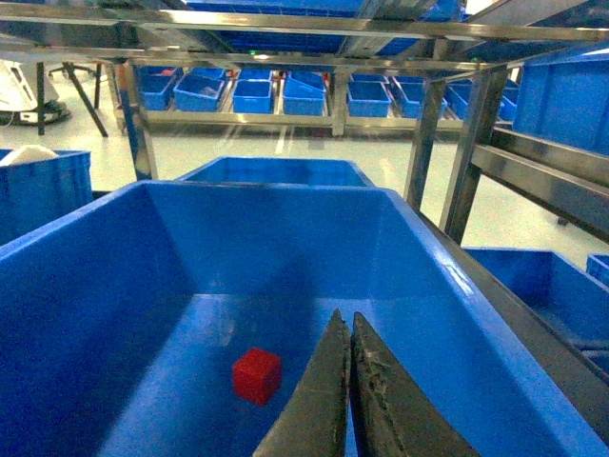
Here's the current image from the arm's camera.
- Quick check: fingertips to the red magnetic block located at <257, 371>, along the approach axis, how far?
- 0.175 meters or so.
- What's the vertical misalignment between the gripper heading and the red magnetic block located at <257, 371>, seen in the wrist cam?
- Target offset 0.224 meters down.
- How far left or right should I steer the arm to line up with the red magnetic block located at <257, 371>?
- It's 0.066 meters to the left.
